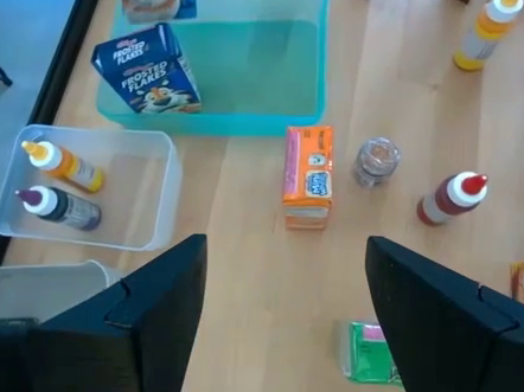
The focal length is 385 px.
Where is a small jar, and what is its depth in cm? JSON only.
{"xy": [377, 160], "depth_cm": 37.7}
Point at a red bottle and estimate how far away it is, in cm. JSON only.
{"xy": [454, 197], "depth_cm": 32.6}
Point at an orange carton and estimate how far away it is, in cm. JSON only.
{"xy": [308, 179], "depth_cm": 31.1}
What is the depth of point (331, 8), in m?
0.499
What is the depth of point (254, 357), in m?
0.394
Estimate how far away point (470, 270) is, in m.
0.390
